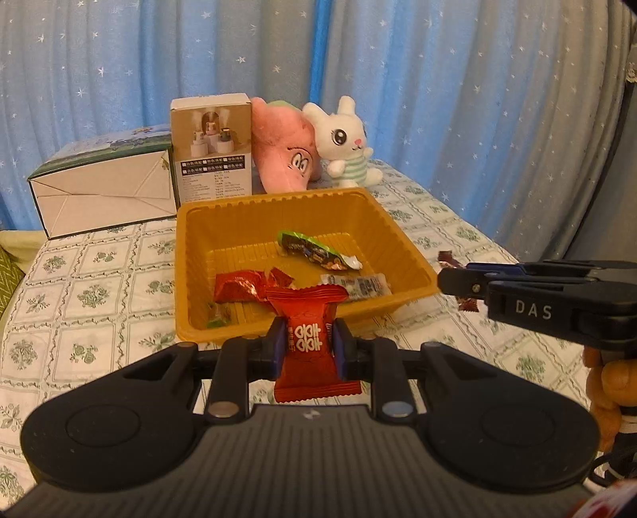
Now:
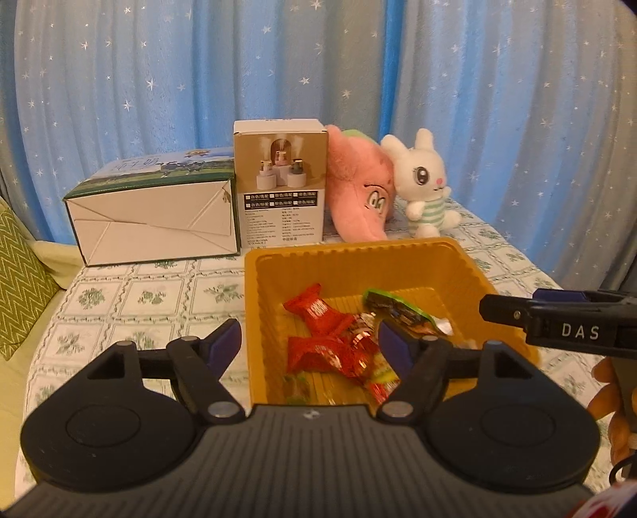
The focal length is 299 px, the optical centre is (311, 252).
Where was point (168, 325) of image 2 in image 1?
[118, 276]
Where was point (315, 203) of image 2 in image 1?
[243, 166]
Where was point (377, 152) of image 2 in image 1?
[299, 118]
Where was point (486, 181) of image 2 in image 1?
[418, 144]
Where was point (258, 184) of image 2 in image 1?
[192, 152]
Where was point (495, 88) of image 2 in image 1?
[426, 58]
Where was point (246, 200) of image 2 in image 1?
[182, 167]
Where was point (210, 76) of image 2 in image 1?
[155, 60]
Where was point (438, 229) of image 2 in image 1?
[360, 185]
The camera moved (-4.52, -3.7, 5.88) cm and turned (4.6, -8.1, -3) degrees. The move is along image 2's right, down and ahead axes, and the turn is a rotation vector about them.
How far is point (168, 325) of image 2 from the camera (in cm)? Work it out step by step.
Same point in image 1: (118, 276)
Lens distortion: too large to triangulate
Estimated depth: about 31.8 cm
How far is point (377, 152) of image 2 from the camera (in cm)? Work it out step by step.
Same point in image 1: (299, 118)
Lens distortion: too large to triangulate
Estimated depth: about 46.9 cm
